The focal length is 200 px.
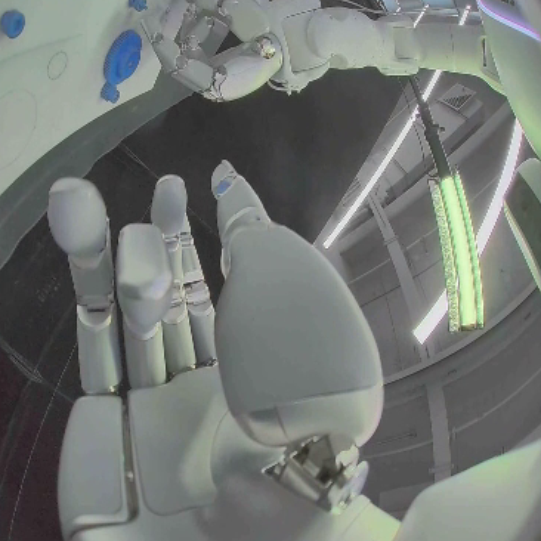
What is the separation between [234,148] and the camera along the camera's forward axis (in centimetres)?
87.1

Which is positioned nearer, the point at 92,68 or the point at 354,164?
the point at 92,68

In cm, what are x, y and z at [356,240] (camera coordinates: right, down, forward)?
(128.8, -33.3, 283.6)

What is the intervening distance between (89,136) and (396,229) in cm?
297.9

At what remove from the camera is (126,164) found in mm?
690

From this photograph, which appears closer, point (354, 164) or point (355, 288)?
point (354, 164)

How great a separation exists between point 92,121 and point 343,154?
1163 millimetres

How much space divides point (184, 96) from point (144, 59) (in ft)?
1.521

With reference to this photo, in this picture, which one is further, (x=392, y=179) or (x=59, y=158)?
(x=392, y=179)

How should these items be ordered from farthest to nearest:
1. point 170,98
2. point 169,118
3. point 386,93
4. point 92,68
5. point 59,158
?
1. point 386,93
2. point 169,118
3. point 170,98
4. point 59,158
5. point 92,68

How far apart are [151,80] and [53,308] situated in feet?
2.217

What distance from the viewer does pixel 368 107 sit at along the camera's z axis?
951mm

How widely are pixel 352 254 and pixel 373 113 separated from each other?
2.079 m

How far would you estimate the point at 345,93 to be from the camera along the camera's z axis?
0.875m

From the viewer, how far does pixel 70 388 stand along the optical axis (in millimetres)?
415

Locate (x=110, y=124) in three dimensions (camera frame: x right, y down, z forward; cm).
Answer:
(-26.6, -19.8, 22.5)

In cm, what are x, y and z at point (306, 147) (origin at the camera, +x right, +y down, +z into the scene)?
(20.5, -50.9, 96.3)

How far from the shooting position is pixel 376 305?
233.8cm

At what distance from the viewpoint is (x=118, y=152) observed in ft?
2.155

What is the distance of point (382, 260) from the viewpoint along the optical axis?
97.59 inches

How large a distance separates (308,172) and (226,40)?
2.189 ft

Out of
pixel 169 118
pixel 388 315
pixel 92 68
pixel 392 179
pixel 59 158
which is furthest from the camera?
pixel 392 179

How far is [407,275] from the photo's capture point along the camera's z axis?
5.975ft
